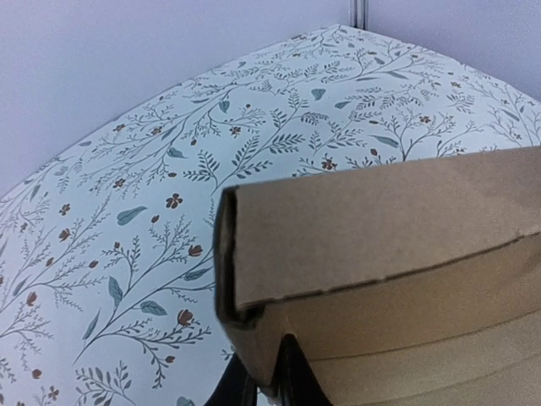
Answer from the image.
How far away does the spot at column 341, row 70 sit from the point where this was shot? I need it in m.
I'd say 0.379 m.
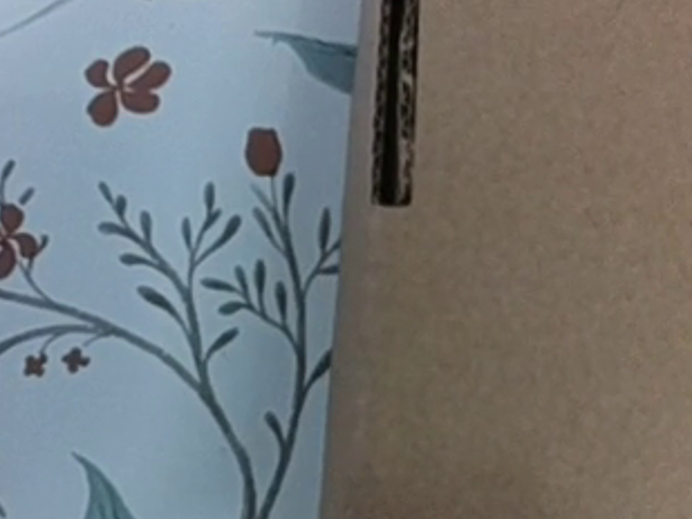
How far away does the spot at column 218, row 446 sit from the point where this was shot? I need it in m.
I'd say 0.108 m.
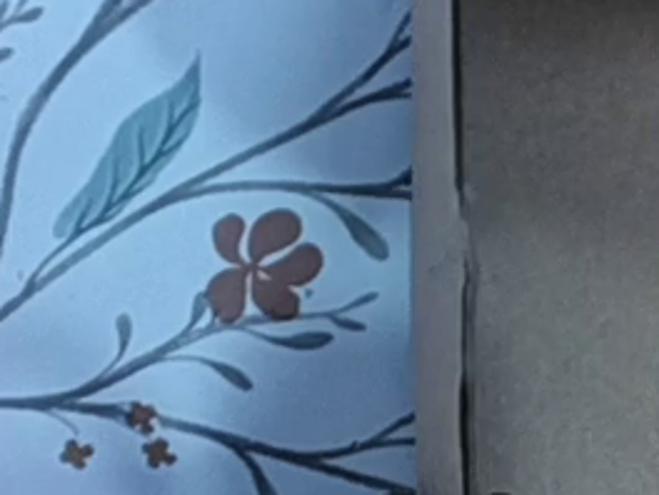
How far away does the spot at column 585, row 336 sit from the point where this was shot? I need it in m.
I'd say 0.109 m.
